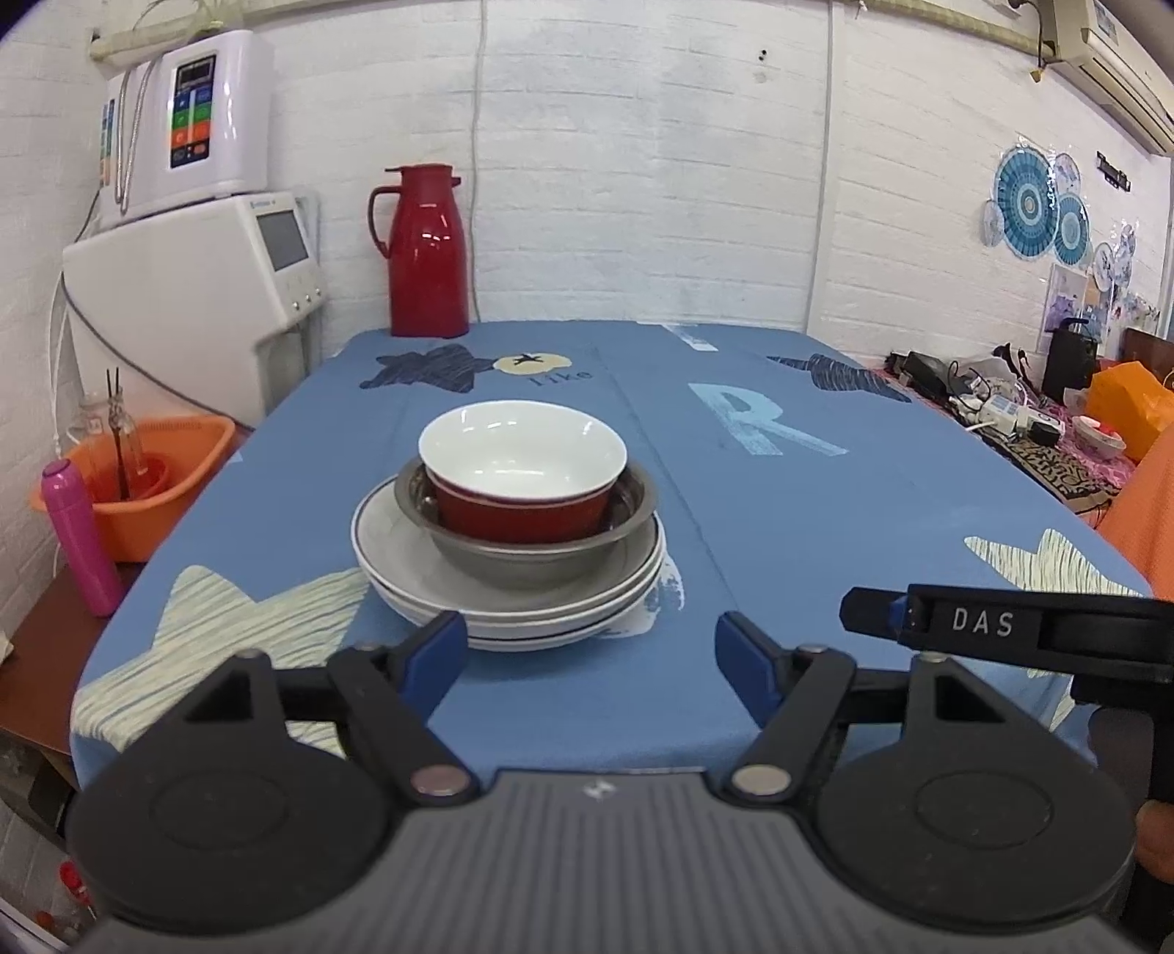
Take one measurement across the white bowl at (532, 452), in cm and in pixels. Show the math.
Real size: about 11.4 cm
Edges: (418, 444), (627, 458)
Size in the image = sqrt((627 - 418)^2 + (458 - 444)^2) = 209 px
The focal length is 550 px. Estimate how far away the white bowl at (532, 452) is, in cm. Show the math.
Distance from the camera = focal length * real size / size in the image = 550 * 11.4 / 209 = 30.0 cm
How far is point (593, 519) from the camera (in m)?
0.283
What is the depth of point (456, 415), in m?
0.318
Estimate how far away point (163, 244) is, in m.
0.558
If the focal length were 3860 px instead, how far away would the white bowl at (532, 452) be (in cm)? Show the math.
Distance from the camera = focal length * real size / size in the image = 3860 * 11.4 / 209 = 210.5 cm
